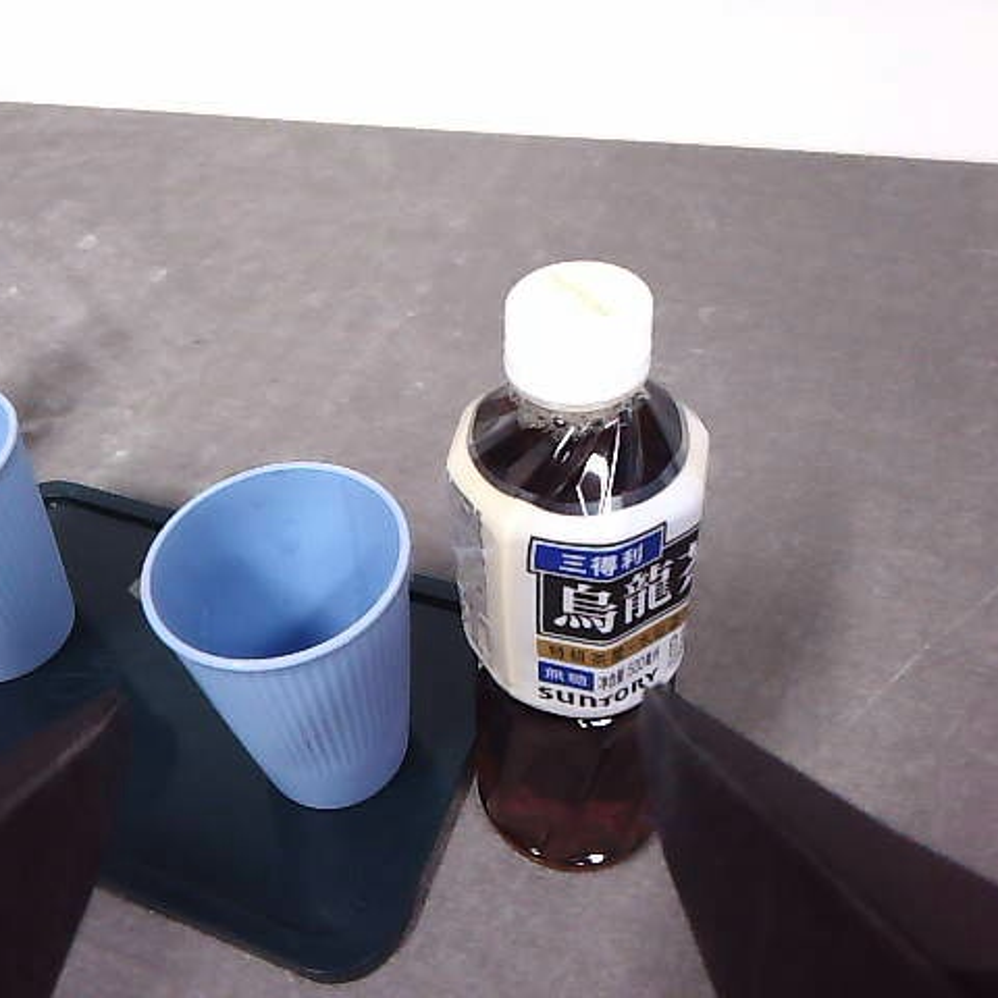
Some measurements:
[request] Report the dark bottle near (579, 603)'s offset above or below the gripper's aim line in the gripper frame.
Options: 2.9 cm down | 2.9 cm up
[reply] 2.9 cm down
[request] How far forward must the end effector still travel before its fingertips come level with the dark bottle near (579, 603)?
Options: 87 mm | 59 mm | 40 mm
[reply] 87 mm
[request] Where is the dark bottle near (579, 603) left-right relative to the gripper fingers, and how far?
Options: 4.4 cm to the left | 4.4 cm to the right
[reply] 4.4 cm to the right
